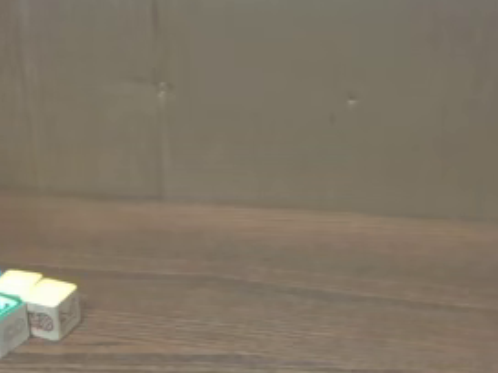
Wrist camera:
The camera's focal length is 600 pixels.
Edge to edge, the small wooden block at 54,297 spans 3.6 cm.
